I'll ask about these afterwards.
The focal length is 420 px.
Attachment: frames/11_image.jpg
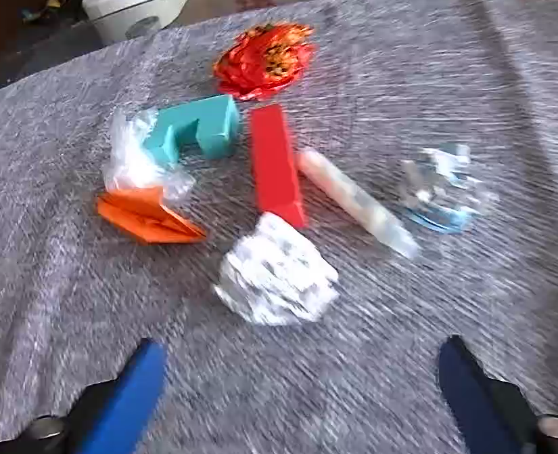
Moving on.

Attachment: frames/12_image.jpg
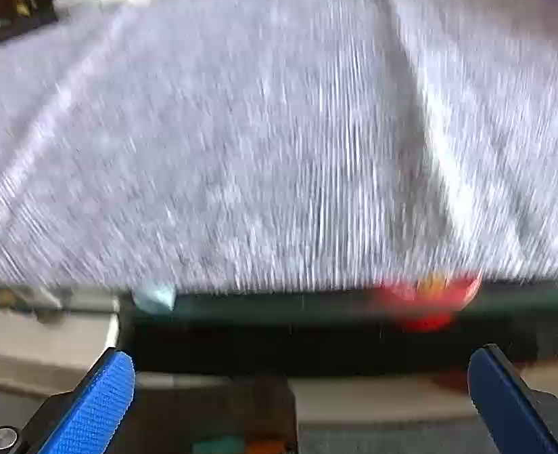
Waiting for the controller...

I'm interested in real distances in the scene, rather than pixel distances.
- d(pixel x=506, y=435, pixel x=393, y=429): 44.9cm
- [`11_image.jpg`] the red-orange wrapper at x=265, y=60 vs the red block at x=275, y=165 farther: the red-orange wrapper
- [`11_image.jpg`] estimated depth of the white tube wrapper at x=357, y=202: 20.0cm
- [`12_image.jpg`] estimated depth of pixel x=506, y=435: 7.8cm
